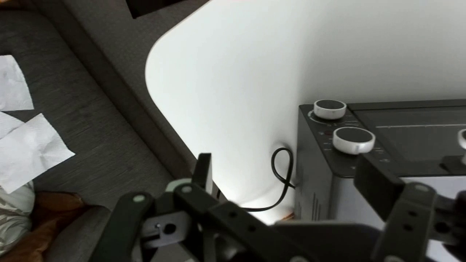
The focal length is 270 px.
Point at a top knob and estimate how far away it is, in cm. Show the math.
Location: (329, 108)
Opposite edges: (313, 109), (345, 109)
Size in pixels = 345 - 313 = 32 px
True size ≈ 4.1 cm
Distance = focal length × true size / size in pixels = 270 × 4.1 / 32 = 34.6 cm
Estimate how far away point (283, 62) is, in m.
0.420
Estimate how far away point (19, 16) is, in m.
0.752
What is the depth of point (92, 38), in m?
1.146
